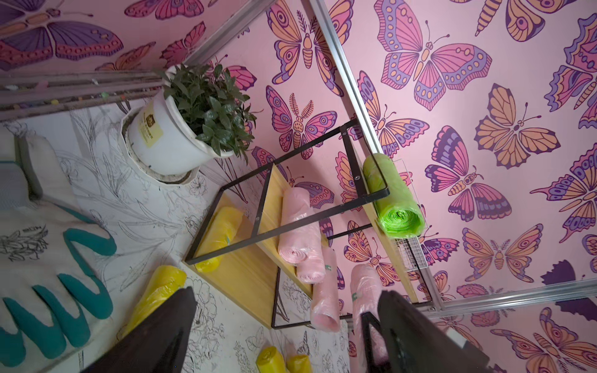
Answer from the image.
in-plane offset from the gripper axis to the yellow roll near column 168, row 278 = left 178 mm and down 173 mm
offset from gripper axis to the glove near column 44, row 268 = left 259 mm and down 89 mm
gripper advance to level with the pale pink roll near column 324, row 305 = 173 mm
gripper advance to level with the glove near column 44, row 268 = 97 mm
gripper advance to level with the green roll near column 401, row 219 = 171 mm
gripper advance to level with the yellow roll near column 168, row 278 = 156 mm
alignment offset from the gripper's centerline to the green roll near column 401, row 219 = right 153 mm and down 82 mm
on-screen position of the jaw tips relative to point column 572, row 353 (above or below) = above
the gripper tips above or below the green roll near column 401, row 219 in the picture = below
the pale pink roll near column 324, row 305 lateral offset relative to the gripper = right 62 mm
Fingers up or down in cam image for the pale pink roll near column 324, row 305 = down
